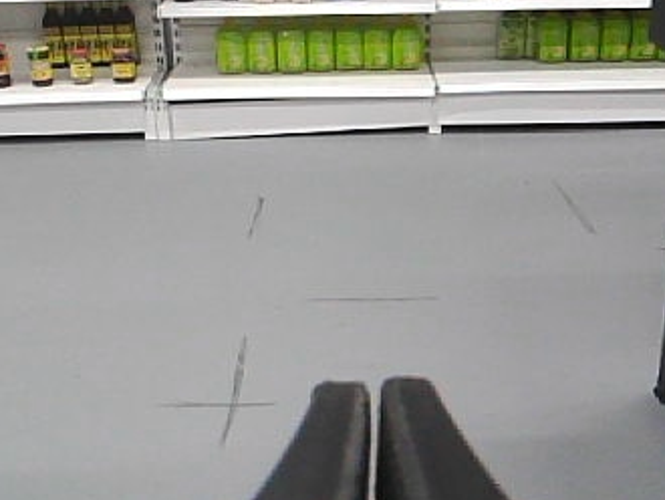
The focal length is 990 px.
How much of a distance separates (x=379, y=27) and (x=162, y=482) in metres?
2.045

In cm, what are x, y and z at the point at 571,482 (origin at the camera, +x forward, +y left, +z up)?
(160.1, -37.9, -37.0)

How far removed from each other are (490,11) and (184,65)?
109.1 centimetres

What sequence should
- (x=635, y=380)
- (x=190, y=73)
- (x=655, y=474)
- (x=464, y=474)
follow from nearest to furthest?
(x=464, y=474)
(x=655, y=474)
(x=635, y=380)
(x=190, y=73)

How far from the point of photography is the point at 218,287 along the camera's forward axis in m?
2.274

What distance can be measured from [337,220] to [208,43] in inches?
47.52

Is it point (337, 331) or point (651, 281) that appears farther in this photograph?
point (651, 281)

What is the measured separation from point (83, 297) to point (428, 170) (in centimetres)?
112.2

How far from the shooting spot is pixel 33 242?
8.324ft

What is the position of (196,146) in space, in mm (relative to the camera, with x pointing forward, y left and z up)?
(3187, 436, 332)

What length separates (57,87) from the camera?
327.5 cm

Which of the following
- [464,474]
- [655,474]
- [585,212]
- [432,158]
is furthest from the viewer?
[432,158]

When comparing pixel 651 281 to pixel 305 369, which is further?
pixel 651 281

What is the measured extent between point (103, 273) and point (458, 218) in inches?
35.48

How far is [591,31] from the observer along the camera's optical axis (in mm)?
3339

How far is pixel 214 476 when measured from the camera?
65.07 inches

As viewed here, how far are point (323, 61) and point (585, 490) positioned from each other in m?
2.082

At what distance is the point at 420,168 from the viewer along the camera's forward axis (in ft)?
9.657

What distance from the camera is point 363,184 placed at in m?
2.837

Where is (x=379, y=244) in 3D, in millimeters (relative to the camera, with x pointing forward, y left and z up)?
(2462, -115, 12)

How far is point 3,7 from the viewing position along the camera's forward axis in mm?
3428

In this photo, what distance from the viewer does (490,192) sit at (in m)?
2.762

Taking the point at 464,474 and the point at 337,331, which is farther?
the point at 337,331
